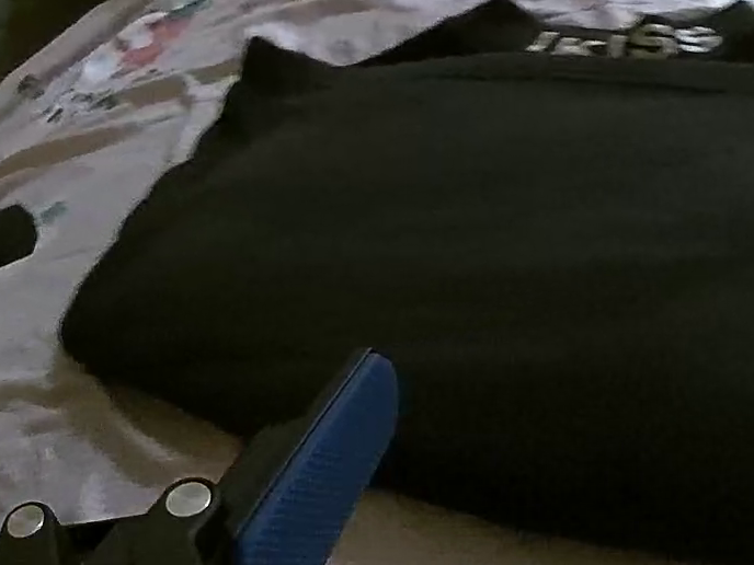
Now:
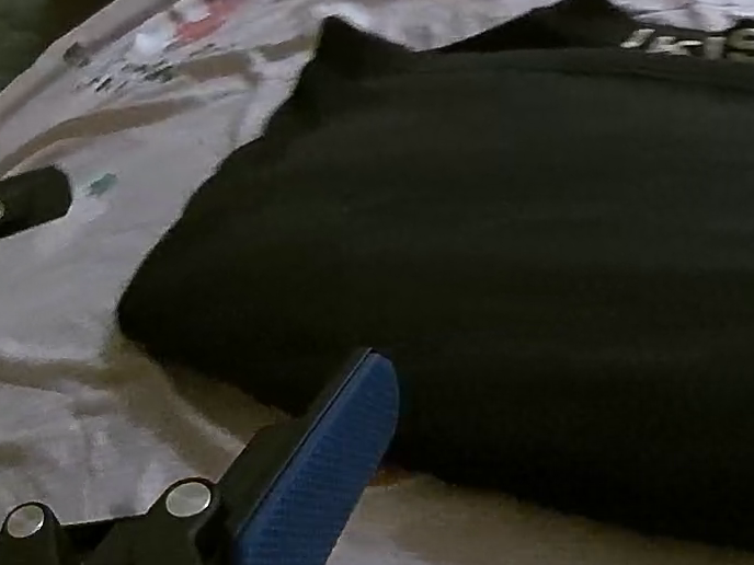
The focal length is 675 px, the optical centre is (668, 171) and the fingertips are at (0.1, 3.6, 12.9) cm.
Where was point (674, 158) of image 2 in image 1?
[570, 157]
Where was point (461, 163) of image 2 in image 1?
[369, 173]
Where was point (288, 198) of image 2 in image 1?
[216, 217]
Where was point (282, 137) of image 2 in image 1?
[210, 157]
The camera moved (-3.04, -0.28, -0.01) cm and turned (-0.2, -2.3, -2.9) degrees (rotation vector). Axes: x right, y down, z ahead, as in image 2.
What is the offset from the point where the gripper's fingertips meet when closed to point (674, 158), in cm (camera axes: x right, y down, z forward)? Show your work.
Same point in image 1: (570, 157)
Lens distortion: small
Corrected for the turn = (570, 157) rotated by (0.2, 2.3, 2.9) degrees = (598, 150)
Disparity in x = 598 - 674 = -76 px
Pixels from centre = 598 - 668 = -70 px
Depth = (focal length × move right - pixels from centre × move ahead) / disparity = (675 × (-3.04) - (-70) × (-0.01)) / (-76) = (-2052 - 0.7) / (-76) = -2052.7 / (-76) = 27.0 cm
Right of the camera = (x - centre x) × depth / focal length = (674 - 668) × 27.0 / 675 = 0.2 cm
Down from the camera = (y - centre y) × depth / focal length = (158 - 171) × 27.0 / 675 = -0.5 cm
Offset = (right, down, depth) - fingertips = (0.2, -0.5, 27.0) - (0.1, 3.6, 12.9) = (0.1, -4.1, 14.1) cm
Between the fingers? no
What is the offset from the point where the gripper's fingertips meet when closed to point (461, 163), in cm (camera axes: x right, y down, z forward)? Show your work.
Same point in image 1: (369, 173)
Lens distortion: too large to triangulate
Depth by eye ≈ 26.9 cm
Right of the camera ≈ -8.5 cm
Down from the camera ≈ -0.3 cm
Offset = (right, down, depth) - fingertips = (-8.5, -0.3, 26.9) - (0.1, 3.6, 12.9) = (-8.6, -3.9, 14.0) cm
Between the fingers? no
